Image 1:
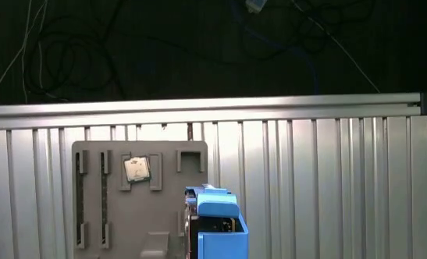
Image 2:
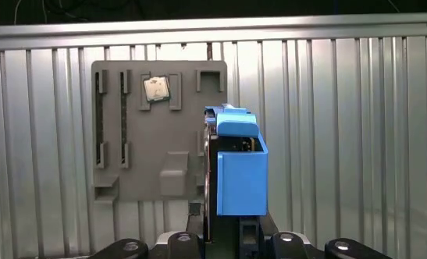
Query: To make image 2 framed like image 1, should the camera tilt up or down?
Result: up
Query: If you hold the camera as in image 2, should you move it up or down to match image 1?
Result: up
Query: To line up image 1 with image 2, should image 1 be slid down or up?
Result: up
